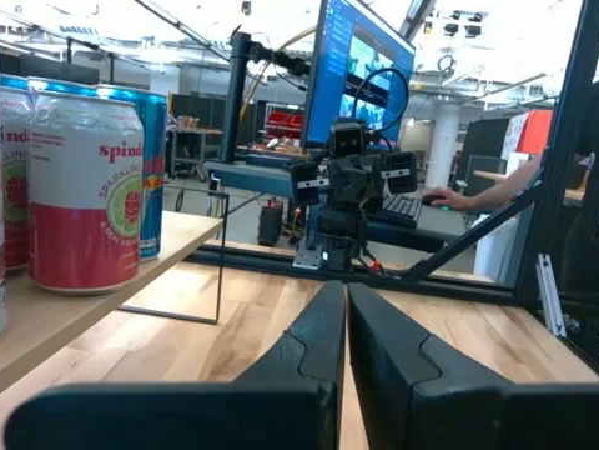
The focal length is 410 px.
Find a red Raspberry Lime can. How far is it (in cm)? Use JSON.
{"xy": [15, 99], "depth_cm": 25.0}
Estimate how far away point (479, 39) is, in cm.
385.0
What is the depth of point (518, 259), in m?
0.766
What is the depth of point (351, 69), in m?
1.134
